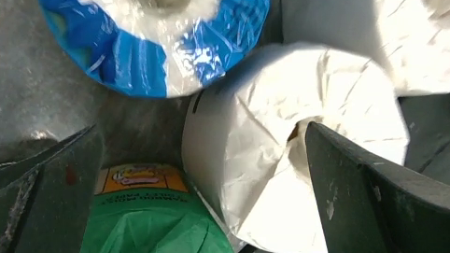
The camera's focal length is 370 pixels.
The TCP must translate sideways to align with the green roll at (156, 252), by twenty-one millimetres to the left.
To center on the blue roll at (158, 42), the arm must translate left.
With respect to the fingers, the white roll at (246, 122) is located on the right.
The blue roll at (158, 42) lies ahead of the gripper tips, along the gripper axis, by thirty-eight millimetres.
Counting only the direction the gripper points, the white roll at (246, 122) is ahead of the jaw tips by sixteen millimetres.
